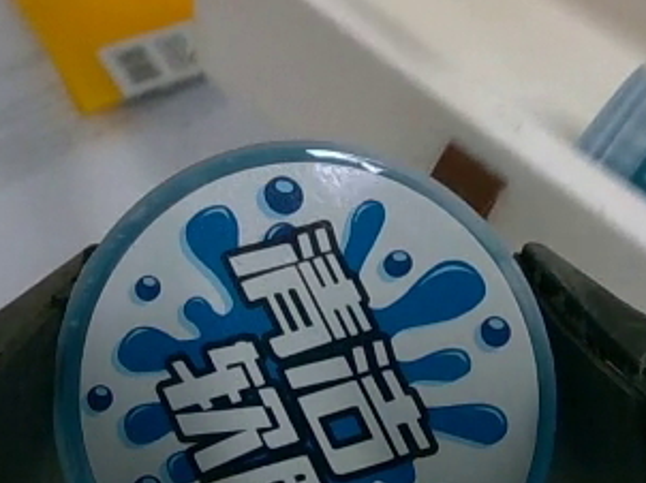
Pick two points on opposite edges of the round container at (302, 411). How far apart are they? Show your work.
Actual size ≈ 6.1 cm
Edges: (58, 393), (552, 393)
Size in the image = 552 - 58 = 494 px
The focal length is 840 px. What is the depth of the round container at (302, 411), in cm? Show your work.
Depth = focal length · actual size / size in the image = 840 · 6.1 / 494 = 10.4 cm
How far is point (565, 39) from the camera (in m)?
0.348
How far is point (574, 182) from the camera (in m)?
0.221
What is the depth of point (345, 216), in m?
0.106
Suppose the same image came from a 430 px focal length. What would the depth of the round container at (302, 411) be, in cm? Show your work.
Depth = focal length · actual size / size in the image = 430 · 6.1 / 494 = 5.3 cm
